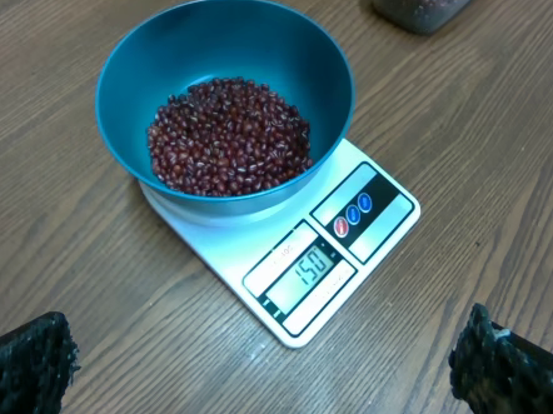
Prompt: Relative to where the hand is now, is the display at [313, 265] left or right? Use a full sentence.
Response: Relative to the gripper, the display at [313, 265] is on the right.

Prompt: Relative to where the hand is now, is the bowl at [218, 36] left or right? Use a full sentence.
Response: Relative to the gripper, the bowl at [218, 36] is on the left.

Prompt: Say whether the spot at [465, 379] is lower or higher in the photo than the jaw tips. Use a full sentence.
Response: In the photo, the spot at [465, 379] appears lower than the jaw tips.

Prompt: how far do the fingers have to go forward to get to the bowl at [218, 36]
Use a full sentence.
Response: Along the tool axis, the bowl at [218, 36] sits beyond the tool tip by 27.1 cm.

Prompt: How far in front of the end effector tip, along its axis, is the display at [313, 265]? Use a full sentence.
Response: Ignoring sideways offset, the display at [313, 265] is ahead of the fingertips along the gripper's pointing direction by 17.3 cm.

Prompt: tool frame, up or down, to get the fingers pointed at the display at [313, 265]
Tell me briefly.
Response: Move the gripper down.

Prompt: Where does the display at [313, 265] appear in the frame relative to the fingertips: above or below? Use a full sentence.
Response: The display at [313, 265] appears above the fingertips in the frame.

